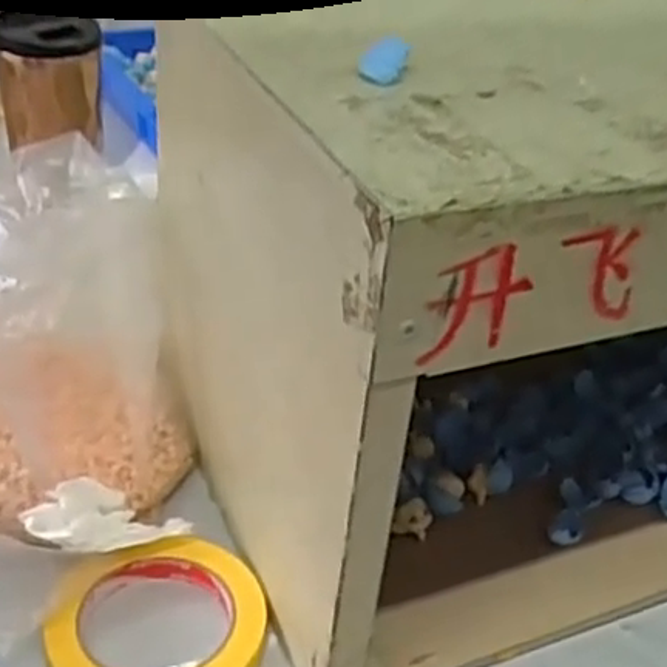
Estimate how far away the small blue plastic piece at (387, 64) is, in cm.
42.3
